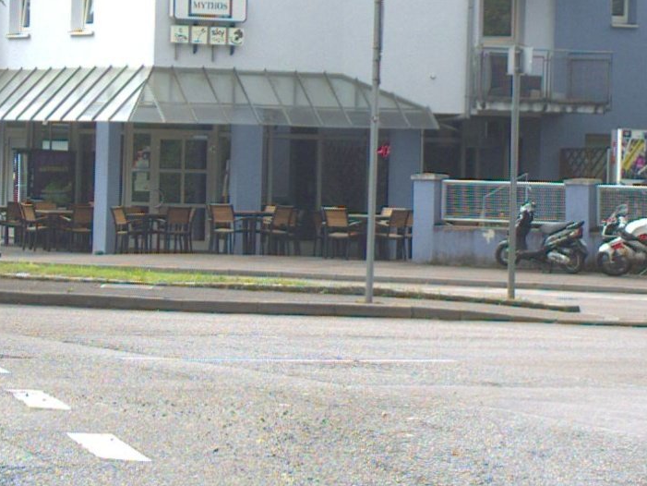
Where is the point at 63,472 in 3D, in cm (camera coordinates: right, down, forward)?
(-123, 108, 1493)

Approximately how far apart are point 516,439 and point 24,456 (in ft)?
11.4

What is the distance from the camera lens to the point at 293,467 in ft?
50.8

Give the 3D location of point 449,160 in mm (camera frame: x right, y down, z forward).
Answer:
(2332, -1529, 59263)

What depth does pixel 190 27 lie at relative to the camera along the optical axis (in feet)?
185

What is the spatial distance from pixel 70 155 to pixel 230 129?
381 cm

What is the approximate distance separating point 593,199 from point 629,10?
11.3 meters

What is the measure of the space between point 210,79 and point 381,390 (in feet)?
116

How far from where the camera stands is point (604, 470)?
53.1 feet

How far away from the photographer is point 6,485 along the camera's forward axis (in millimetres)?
14030

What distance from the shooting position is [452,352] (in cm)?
2636

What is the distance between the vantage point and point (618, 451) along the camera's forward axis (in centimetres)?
1739

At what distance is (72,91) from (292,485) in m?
44.8

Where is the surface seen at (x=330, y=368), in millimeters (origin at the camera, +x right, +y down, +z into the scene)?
(52, 935, 23863)

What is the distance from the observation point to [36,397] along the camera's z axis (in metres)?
19.2

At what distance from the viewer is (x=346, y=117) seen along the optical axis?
60.3 metres

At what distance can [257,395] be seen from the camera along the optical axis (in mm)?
20318
